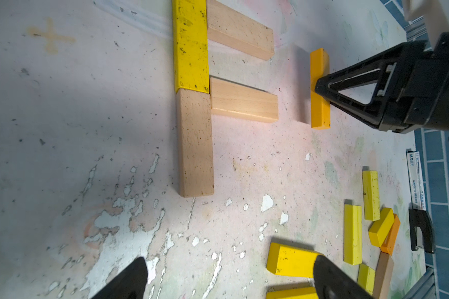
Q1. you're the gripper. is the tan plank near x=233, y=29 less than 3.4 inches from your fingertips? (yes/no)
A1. no

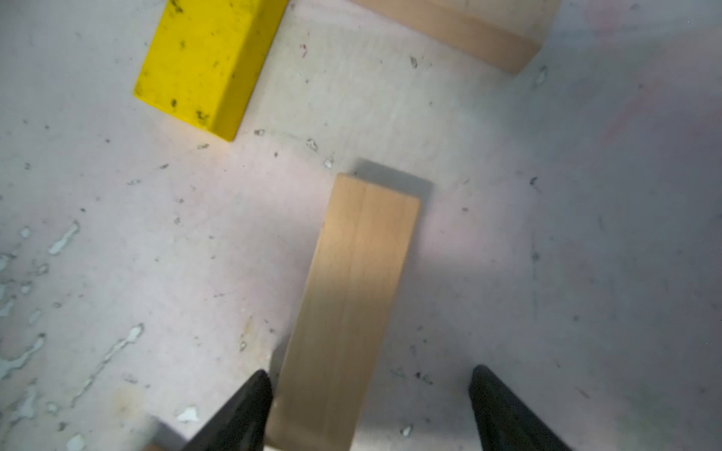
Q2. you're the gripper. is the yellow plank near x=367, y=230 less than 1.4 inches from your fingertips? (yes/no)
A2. no

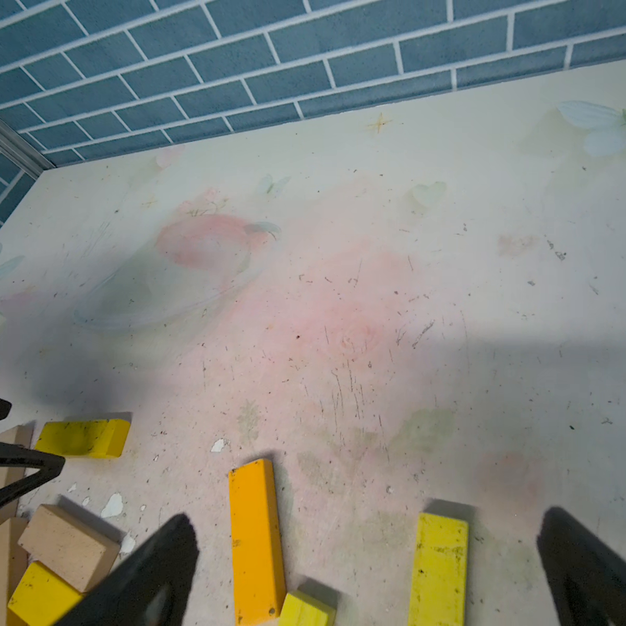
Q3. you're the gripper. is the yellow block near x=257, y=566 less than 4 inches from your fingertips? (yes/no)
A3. no

